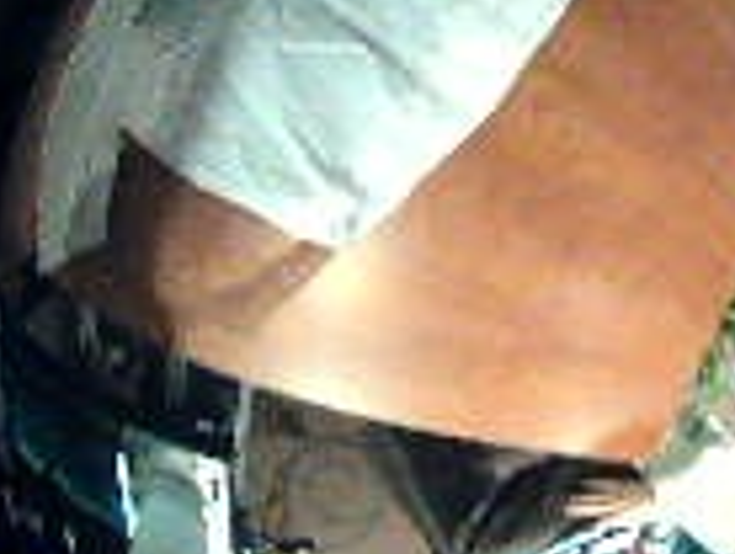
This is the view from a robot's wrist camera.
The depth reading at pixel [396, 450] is 878mm.
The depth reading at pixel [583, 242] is 334mm.
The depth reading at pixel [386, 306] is 345mm.
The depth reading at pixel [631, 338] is 352mm.
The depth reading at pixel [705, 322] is 350mm.
